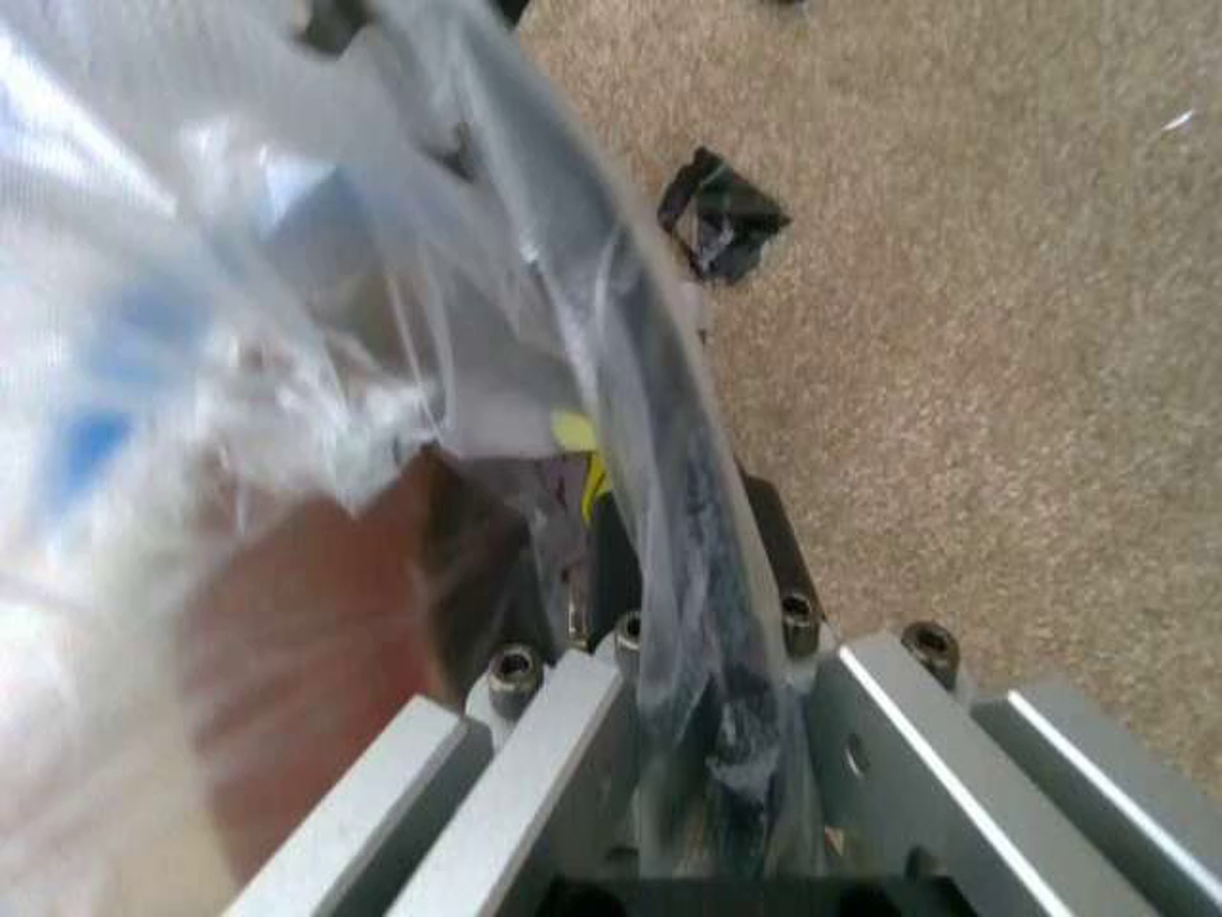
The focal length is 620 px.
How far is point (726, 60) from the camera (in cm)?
34.0
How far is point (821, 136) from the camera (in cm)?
31.4
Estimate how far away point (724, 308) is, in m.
0.34
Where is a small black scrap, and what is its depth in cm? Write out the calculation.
Position in the image: (724, 211)
Edges: (667, 185), (760, 257)
Apparent size = sqrt((760 - 667)^2 + (257 - 185)^2) = 118 px
True size: about 6.3 cm
Depth = focal length * true size / apparent size = 620 * 6.3 / 118 = 33.1 cm
